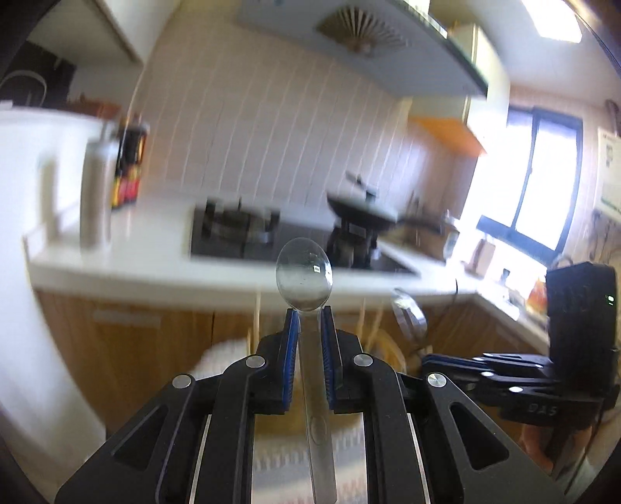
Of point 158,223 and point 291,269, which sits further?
point 158,223

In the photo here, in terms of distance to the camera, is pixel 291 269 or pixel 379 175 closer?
pixel 291 269

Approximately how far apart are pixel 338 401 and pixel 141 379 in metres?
0.576

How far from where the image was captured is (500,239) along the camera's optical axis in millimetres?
1233

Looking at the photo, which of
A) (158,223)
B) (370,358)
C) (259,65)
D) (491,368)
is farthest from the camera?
(259,65)

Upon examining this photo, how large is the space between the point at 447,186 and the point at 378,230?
99.9 centimetres

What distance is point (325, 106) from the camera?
2.869 feet

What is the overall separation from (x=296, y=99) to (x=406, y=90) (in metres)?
0.552

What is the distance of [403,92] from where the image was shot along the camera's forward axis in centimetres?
90.7

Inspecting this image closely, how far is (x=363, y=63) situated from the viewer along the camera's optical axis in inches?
30.81

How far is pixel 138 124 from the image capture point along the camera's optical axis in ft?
1.692

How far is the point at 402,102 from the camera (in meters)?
0.998

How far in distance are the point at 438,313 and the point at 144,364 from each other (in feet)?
3.036

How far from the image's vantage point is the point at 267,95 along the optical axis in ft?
2.504

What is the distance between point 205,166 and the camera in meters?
0.797

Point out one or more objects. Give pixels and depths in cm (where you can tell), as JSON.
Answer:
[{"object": "basket", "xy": [384, 349]}, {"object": "metal spoon", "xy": [304, 275]}, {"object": "pan", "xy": [361, 209], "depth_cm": 73.3}, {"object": "black hob", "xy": [237, 233], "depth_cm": 60.3}, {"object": "steel flask", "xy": [97, 194]}, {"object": "white counter", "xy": [155, 248], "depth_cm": 40.8}]

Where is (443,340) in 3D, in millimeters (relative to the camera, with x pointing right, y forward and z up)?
(648, 983, -405)

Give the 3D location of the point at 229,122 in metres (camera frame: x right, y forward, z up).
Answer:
(-0.301, 0.759, 0.508)
